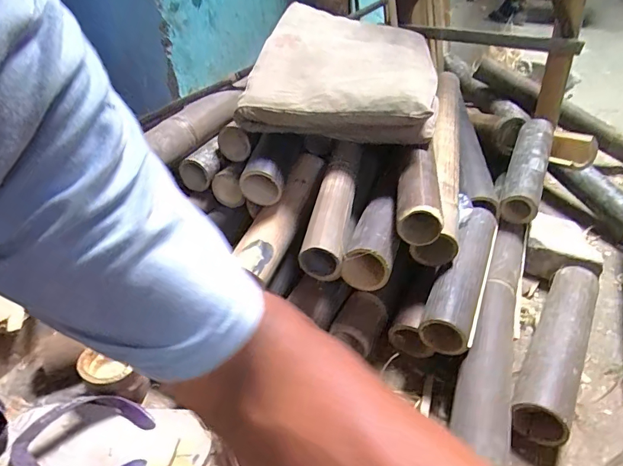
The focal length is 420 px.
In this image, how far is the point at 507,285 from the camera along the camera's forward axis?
0.627m

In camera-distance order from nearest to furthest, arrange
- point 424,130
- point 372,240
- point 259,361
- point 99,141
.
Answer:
point 99,141
point 259,361
point 372,240
point 424,130

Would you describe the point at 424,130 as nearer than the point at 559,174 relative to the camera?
Yes

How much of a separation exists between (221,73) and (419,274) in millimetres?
555

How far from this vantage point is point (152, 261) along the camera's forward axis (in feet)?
0.622

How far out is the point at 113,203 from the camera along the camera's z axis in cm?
18.2

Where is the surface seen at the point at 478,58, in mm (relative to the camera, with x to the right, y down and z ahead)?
(436, -456, 1090)

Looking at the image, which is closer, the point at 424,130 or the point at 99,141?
the point at 99,141

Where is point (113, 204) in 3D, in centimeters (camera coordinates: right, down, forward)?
(-8.6, -1.2, 18.1)

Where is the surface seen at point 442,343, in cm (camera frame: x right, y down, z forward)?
(16.6, 14.1, 53.2)

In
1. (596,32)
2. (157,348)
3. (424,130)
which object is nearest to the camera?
(157,348)

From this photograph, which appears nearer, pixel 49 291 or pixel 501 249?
pixel 49 291

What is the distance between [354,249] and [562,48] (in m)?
0.735

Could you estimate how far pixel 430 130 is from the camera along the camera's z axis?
0.626 metres

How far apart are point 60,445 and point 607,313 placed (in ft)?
2.589

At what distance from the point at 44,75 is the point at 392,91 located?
504 mm

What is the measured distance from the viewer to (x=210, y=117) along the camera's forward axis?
0.798 meters

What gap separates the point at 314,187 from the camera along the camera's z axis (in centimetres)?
70.8

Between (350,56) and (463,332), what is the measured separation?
0.464 m

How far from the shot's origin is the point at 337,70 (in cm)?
64.8

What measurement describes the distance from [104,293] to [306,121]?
476 millimetres

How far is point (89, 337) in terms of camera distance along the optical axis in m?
0.199

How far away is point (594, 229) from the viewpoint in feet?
2.621
